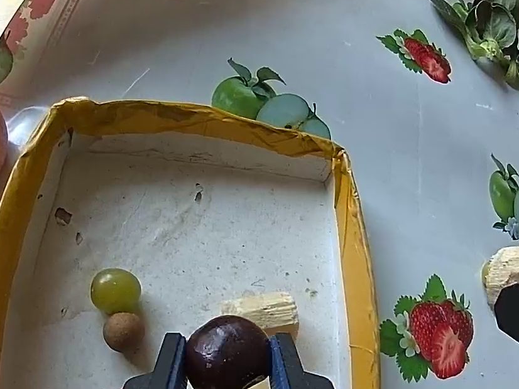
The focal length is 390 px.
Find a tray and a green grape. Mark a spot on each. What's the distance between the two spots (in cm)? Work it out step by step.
Tray: at (212, 205), depth ≈ 24.1 cm
Green grape: at (114, 290), depth ≈ 19.0 cm
Offset in the image plane ≈ 6.8 cm
Depth offset = 24.1 - 19.0 = 5.1 cm
Straight-line distance = √(offset in the image plane² + depth offset²) = √(6.8² + 5.1²) = 8.5 cm
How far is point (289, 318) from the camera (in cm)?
18.7
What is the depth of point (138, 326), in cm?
18.8
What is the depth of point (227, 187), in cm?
24.8
